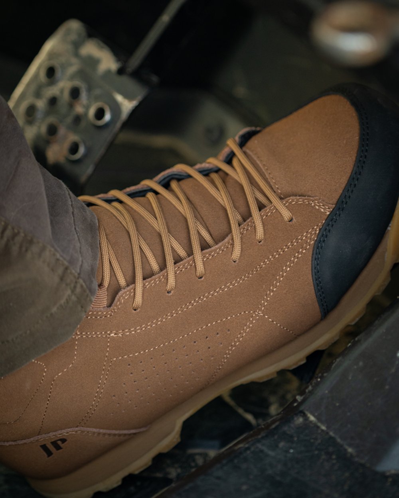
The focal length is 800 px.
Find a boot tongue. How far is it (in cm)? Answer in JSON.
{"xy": [172, 221], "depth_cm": 43.7}
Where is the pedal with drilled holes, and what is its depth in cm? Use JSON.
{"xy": [73, 101], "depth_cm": 58.1}
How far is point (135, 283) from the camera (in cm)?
41.9
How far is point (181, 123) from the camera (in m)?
0.69
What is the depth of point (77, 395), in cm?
41.9
